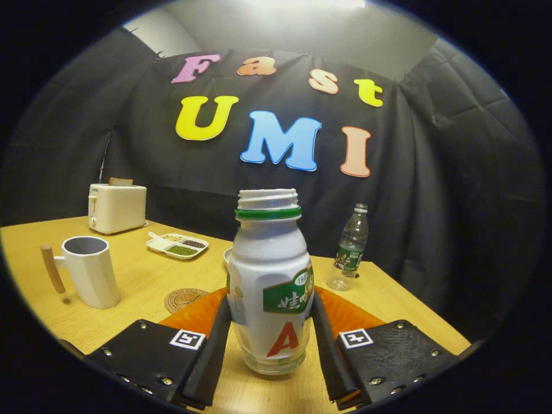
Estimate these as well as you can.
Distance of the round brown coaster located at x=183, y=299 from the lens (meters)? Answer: 0.226
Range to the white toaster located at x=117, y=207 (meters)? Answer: 0.445
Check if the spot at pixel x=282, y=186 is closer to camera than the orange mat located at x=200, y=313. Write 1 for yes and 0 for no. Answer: 0
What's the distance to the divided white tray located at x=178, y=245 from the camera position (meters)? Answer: 0.450
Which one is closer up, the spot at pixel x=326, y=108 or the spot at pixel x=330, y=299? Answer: spot at pixel x=330, y=299
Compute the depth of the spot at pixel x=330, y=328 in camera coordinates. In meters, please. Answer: 0.076
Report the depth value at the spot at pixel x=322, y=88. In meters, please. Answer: 0.745
